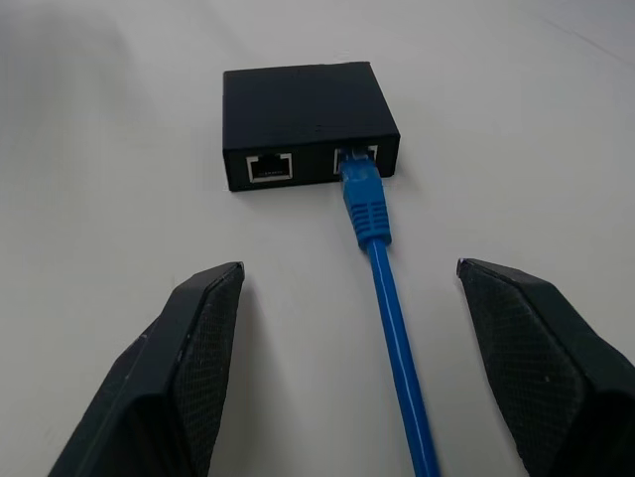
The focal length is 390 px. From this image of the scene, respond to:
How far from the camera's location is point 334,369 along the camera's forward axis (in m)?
0.10

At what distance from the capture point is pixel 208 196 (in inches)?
5.61

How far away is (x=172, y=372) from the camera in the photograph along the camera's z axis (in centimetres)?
5.8

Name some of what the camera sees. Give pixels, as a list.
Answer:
- cable (381,259)

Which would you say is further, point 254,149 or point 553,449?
point 254,149

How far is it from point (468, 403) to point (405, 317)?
2.7 centimetres

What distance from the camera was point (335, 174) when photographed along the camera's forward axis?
0.14 metres

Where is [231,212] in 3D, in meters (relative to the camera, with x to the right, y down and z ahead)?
(-0.028, -0.009, 0.138)

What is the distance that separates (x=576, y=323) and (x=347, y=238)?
74 millimetres

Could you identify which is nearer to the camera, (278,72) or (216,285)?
(216,285)

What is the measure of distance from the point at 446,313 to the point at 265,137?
7.9cm

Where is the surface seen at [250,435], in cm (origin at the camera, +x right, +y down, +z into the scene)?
(-1.5, 4.7, 9.2)

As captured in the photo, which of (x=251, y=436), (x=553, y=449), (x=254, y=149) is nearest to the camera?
(x=553, y=449)

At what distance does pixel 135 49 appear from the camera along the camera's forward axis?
0.21m

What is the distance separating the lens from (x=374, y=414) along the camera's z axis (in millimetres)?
95

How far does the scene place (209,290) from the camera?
0.251 ft

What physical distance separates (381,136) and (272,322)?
0.232 ft

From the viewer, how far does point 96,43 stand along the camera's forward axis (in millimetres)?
216
